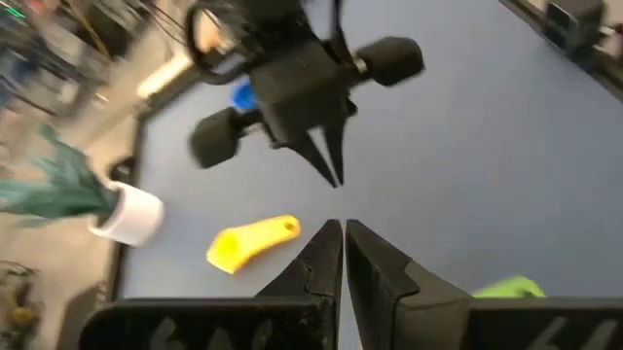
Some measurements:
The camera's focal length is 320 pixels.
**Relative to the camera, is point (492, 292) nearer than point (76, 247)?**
Yes

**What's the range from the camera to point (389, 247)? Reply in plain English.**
In this image, the depth of point (389, 247) is roughly 8.2 centimeters.

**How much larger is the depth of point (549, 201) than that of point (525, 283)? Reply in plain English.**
How much farther point (549, 201) is than point (525, 283) from the camera: 5.6 centimeters.

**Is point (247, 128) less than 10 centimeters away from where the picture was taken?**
No

